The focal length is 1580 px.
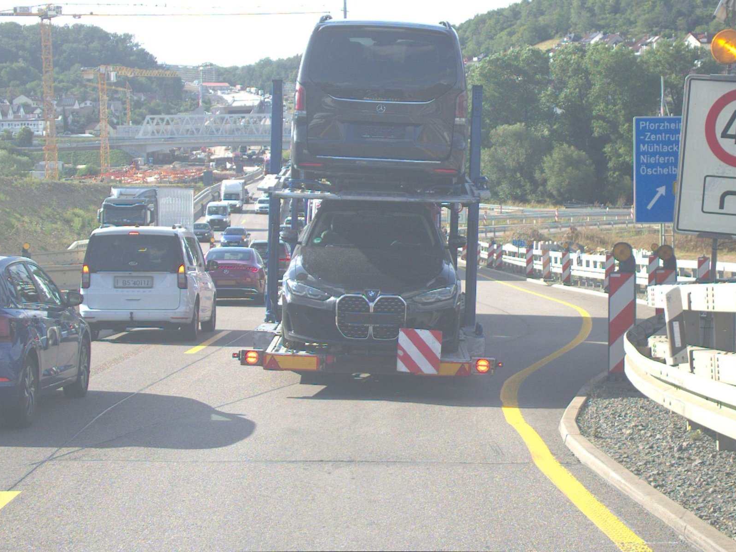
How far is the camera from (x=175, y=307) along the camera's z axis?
24.2 meters

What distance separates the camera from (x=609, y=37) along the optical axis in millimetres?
16031

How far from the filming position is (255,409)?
15.0m

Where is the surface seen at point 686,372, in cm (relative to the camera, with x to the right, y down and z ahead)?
(222, 67, 1100)

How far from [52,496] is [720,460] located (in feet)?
14.8

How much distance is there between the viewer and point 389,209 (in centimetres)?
1635

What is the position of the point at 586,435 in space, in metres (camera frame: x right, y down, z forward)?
(1.72, 1.25, 12.43)

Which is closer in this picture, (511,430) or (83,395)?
(511,430)

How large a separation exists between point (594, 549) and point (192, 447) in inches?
190

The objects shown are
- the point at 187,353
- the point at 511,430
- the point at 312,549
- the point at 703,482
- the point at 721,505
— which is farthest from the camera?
the point at 187,353

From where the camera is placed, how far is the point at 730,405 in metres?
9.41

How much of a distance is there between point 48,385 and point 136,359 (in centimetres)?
803

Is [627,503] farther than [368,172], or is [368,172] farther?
[368,172]

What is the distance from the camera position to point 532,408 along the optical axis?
606 inches

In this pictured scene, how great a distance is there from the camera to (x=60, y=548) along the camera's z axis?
26.5 ft

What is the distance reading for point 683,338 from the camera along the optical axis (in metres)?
10.7

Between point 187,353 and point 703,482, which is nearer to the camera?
point 703,482

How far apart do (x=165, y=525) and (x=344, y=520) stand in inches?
39.8

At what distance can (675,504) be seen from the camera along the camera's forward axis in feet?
30.5

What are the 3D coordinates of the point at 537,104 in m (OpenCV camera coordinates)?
(1.74, -1.75, 16.19)

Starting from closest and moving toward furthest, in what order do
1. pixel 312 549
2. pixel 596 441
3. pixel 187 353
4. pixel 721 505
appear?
pixel 312 549, pixel 721 505, pixel 596 441, pixel 187 353

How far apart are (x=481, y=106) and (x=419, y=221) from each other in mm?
1908

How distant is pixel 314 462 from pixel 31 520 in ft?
9.47
